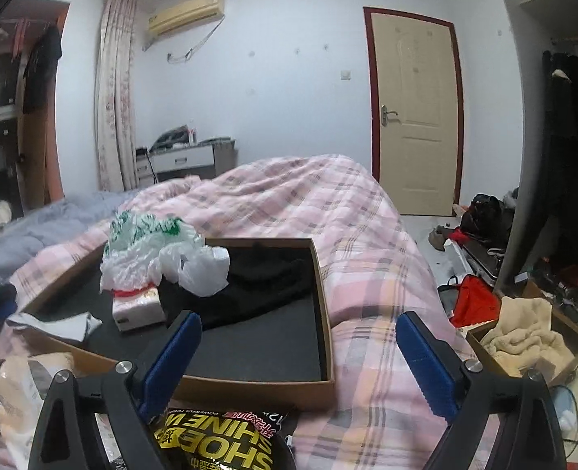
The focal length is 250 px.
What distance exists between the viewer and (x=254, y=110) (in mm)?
1980

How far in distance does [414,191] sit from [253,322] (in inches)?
88.10

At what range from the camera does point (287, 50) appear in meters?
1.732

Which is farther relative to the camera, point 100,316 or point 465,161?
point 465,161

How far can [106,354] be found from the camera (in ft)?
0.524

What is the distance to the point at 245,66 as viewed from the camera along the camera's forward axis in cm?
182.4

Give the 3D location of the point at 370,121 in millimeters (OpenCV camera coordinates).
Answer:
(675, -964, 1908)

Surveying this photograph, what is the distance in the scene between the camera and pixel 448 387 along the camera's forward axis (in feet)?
0.191

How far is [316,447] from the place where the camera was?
0.323ft

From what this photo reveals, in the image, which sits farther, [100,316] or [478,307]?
[478,307]

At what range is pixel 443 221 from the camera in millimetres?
2006

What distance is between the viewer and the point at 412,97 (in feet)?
5.717

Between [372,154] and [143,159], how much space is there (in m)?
1.950

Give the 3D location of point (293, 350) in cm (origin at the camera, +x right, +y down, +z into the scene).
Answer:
(0.3, 9.1, 18.6)

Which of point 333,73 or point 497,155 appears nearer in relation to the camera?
point 497,155

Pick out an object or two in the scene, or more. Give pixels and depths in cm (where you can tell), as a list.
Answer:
- shoe-shine packet (220, 453): 7.7 cm
- cardboard tray (327, 359)

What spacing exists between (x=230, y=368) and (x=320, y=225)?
0.336m

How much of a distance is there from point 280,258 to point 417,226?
1948mm
